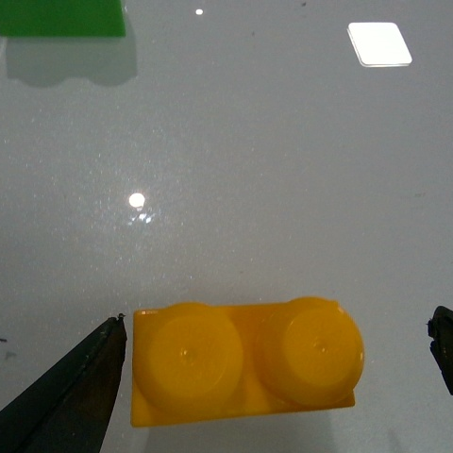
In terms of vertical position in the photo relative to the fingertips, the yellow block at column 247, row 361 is further down.
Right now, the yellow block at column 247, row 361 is 0.6 inches from the gripper tips.
